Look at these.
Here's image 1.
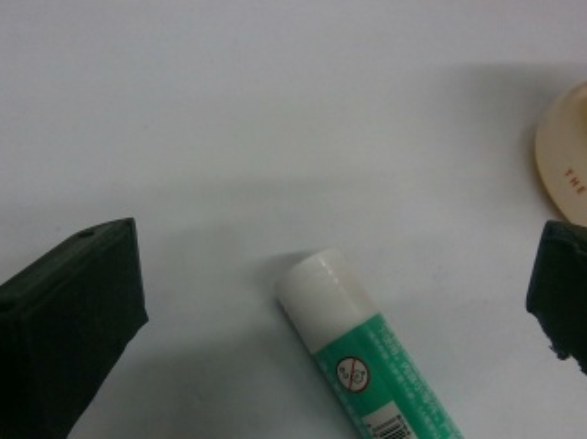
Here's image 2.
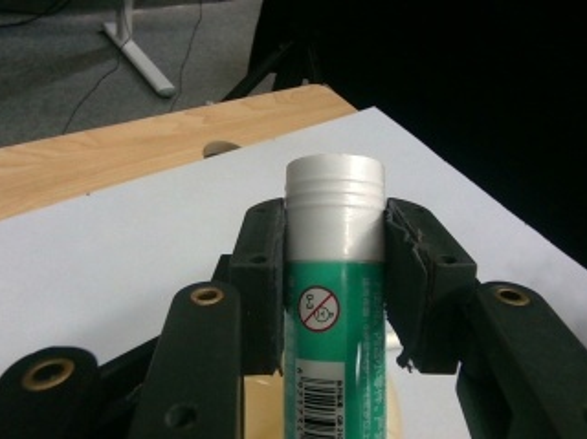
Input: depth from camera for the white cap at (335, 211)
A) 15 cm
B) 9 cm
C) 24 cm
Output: B) 9 cm
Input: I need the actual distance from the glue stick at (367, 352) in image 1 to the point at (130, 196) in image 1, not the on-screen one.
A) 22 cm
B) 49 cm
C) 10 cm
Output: C) 10 cm
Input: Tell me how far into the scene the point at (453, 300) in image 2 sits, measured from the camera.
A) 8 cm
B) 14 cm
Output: A) 8 cm
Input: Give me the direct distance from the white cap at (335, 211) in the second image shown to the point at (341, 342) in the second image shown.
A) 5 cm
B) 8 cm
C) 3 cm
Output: C) 3 cm
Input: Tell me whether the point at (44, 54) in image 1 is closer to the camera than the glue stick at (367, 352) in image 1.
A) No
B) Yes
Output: A) No
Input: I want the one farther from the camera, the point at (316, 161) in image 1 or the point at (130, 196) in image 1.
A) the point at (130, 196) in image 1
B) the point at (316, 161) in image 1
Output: B) the point at (316, 161) in image 1
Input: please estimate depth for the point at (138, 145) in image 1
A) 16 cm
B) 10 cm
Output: A) 16 cm
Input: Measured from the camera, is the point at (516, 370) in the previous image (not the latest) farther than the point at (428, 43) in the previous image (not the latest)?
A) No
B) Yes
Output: A) No
